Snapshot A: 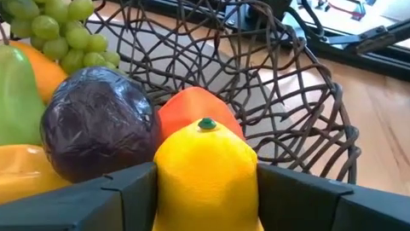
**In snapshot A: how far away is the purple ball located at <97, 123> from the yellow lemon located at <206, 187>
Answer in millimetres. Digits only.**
59

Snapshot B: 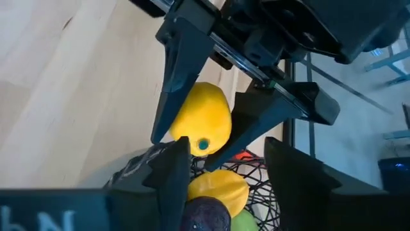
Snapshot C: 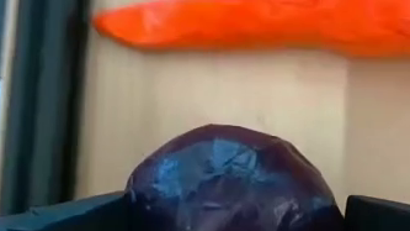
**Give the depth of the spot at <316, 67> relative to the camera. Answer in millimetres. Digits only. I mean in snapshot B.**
2164

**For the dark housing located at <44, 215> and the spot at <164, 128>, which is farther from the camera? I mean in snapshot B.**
spot at <164, 128>

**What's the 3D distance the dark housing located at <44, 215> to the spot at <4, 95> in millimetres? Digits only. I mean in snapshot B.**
331

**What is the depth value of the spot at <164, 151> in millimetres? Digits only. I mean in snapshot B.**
88

